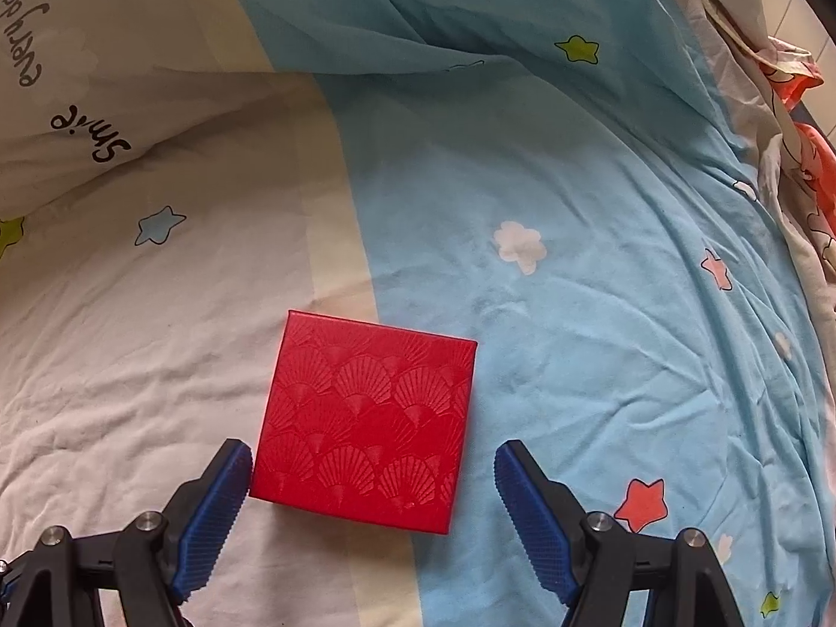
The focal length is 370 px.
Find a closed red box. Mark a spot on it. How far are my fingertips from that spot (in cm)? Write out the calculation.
Where the fingertips would meet: pixel (374, 450), depth ≈ 12.9 cm
Closed red box: pixel (364, 418), depth ≈ 11.6 cm
Forward = object depth - fingertip depth = 11.6 - 12.9 = -1.3 cm
Right of the fingertips ≈ -0.3 cm
Down from the fingertips ≈ -1.4 cm
Straight-line distance = √(forward² + right² + down²) = √((-1.3)² + (-0.3)² + (-1.4)²) = 1.9 cm
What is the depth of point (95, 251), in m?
0.181
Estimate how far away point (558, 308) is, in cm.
15.8
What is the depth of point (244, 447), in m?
0.111
